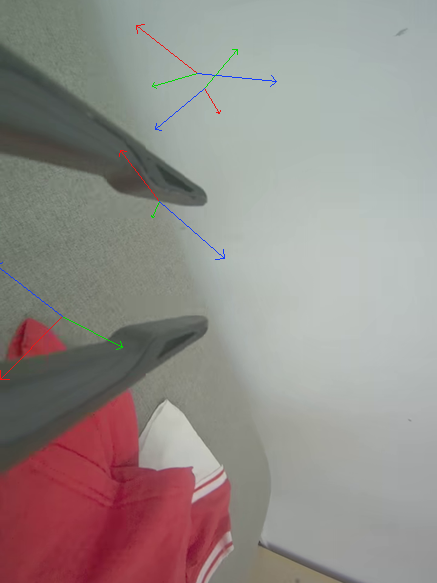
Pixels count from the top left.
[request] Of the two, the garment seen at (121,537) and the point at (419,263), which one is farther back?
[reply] the point at (419,263)
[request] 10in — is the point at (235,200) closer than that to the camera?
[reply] nope
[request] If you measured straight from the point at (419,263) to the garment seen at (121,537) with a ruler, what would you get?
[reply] 16.4in
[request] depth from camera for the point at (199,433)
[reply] 14.7in
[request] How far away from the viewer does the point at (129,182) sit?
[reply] 3.2in
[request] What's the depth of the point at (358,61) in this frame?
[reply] 11.0in
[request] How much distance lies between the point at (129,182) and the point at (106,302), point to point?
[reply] 7.2in
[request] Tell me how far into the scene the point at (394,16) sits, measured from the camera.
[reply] 9.7in
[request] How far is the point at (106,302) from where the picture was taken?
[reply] 9.7in
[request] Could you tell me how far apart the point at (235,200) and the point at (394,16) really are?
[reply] 10.3in
